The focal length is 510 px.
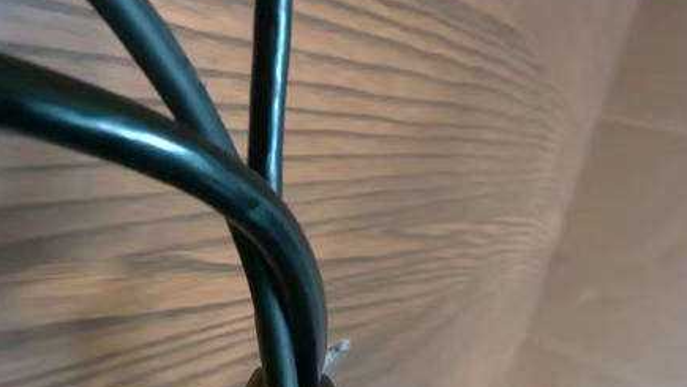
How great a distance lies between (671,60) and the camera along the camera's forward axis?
801mm

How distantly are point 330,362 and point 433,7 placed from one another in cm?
14.9

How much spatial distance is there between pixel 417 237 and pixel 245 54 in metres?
0.169

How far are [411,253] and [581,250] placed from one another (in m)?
0.676

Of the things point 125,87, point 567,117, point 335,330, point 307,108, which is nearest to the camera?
point 125,87

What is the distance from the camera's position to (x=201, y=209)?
12.4cm

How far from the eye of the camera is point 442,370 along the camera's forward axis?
16.37 inches

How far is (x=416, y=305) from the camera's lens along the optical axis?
0.301 metres

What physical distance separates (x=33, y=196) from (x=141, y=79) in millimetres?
30

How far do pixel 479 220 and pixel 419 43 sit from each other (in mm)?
193

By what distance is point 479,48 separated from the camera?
26.7cm

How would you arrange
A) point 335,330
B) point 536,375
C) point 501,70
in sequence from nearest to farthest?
1. point 335,330
2. point 501,70
3. point 536,375

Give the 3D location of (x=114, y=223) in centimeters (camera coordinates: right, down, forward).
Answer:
(-4.7, 0.6, 10.3)

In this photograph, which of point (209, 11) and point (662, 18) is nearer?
point (209, 11)

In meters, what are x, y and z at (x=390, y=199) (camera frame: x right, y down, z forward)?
(0.020, 0.003, 0.225)

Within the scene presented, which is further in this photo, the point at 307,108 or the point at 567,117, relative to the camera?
the point at 567,117

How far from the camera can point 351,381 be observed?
0.814ft

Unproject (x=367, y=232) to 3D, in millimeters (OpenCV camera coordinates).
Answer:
(9, 16, 213)

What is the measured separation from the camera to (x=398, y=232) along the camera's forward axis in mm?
244

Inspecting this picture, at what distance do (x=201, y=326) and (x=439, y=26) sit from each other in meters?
0.153

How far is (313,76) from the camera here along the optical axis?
15.0 centimetres

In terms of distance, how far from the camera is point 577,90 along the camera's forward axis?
57.9 centimetres
